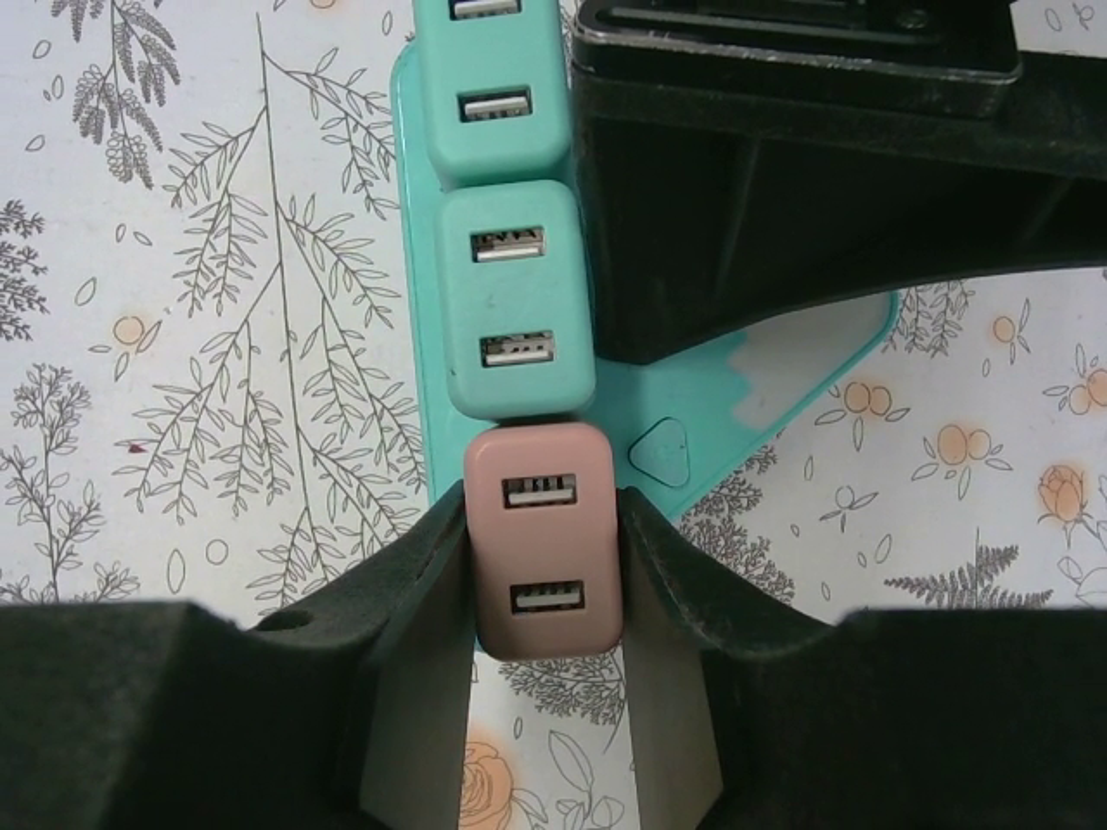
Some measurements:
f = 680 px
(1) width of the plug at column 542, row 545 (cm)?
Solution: The real width of the plug at column 542, row 545 is roughly 2.5 centimetres.
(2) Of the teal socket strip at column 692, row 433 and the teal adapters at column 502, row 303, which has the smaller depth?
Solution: Measured from the camera, the closer of the teal socket strip at column 692, row 433 and the teal adapters at column 502, row 303 is the teal adapters.
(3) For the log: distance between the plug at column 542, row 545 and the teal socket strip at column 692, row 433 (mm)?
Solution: In the real scene, the plug at column 542, row 545 and the teal socket strip at column 692, row 433 are separated by 60 millimetres, point to point.
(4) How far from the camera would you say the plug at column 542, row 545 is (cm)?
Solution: Measured from the camera, the plug at column 542, row 545 is 11.4 centimetres away.
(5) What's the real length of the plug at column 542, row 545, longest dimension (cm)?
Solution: The real-world length of the plug at column 542, row 545 comes to approximately 3.9 centimetres.
